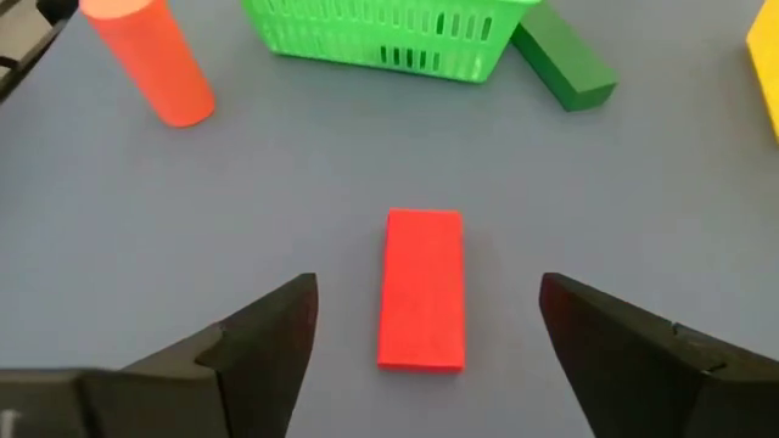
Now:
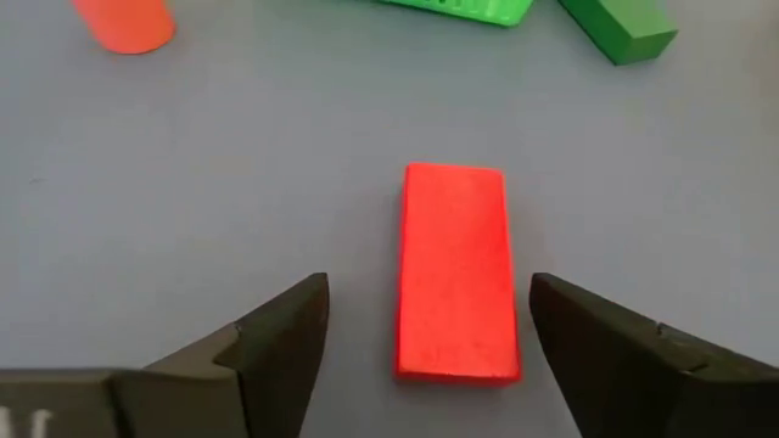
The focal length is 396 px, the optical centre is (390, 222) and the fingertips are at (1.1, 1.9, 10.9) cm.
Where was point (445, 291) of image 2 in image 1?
[415, 304]
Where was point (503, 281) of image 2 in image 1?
[457, 295]
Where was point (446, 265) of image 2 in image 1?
[415, 286]
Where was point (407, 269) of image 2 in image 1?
[386, 289]
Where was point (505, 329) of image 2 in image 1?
[457, 330]
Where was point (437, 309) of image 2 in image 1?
[409, 317]
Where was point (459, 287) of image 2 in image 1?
[425, 301]
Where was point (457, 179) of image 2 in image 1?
[425, 220]
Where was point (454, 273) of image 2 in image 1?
[421, 291]
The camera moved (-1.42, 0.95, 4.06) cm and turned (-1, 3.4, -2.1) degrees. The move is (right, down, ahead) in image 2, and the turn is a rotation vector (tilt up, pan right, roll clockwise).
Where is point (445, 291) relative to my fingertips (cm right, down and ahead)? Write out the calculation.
Same point in image 1: (415, 304)
Lens distortion: small
With the camera's turn undone = (415, 304) rotated by (1, -3.4, 2.1) degrees = (389, 297)
Disparity in x = 389 - 445 = -56 px
Pixels from centre = 389 - 390 = -1 px
Depth = (focal length · move right - pixels from centre · move ahead) / disparity = (396 · (-1.42) - (-1) · 4.06) / (-56) = (-562.32 - (-4.06)) / (-56) = -558.26 / (-56) = 10.0 cm
Right of the camera = (x - centre x) · depth / focal length = (445 - 390) · 10.0 / 396 = 1.4 cm
Down from the camera = (y - centre y) · depth / focal length = (291 - 222) · 10.0 / 396 = 1.7 cm
From the fingertips = (right, down, depth) - fingertips = (1.4, 1.7, 10.0) - (1.1, 1.9, 10.9) = (0.3, -0.2, -0.9) cm
Between the fingers? yes
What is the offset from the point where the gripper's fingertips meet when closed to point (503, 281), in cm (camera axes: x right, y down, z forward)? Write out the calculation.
Same point in image 1: (457, 295)
Lens distortion: small
With the camera's turn undone = (457, 295) rotated by (1, -3.4, 2.1) degrees = (430, 289)
Disparity in x = 430 - 503 = -73 px
Pixels from centre = 430 - 390 = 40 px
Depth = (focal length · move right - pixels from centre · move ahead) / disparity = (396 · (-1.42) - 40 · 4.06) / (-73) = (-562.32 - 162.4) / (-73) = -724.72 / (-73) = 9.9 cm
Right of the camera = (x - centre x) · depth / focal length = (503 - 390) · 9.9 / 396 = 2.8 cm
Down from the camera = (y - centre y) · depth / focal length = (281 - 222) · 9.9 / 396 = 1.5 cm
From the fingertips = (right, down, depth) - fingertips = (2.8, 1.5, 9.9) - (1.1, 1.9, 10.9) = (1.7, -0.4, -1.0) cm
Between the fingers? yes
